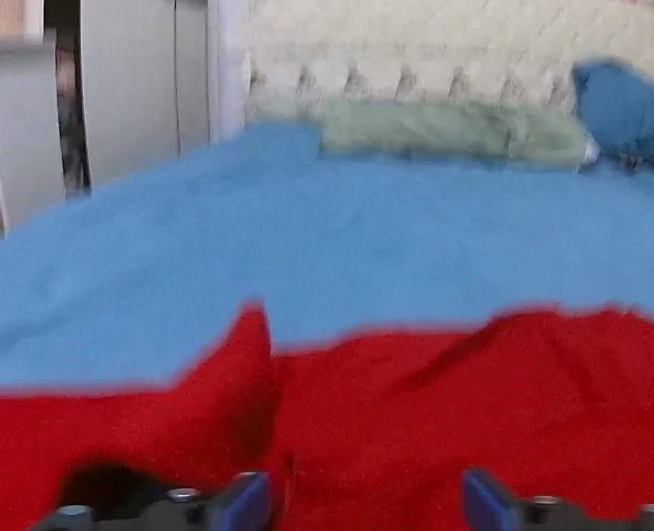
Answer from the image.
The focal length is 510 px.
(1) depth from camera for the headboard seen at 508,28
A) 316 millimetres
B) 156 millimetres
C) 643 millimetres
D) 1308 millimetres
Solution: D)
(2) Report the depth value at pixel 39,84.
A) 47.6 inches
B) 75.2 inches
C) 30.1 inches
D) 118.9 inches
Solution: C)
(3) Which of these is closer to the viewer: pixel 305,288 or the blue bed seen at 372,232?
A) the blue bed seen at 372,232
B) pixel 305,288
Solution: B)
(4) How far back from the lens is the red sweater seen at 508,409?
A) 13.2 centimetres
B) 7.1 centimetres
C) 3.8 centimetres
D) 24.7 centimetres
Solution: D)
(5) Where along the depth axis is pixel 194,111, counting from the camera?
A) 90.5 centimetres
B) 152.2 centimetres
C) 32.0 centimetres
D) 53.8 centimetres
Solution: B)
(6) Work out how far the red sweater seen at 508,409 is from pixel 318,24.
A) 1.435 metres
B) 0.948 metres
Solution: A)
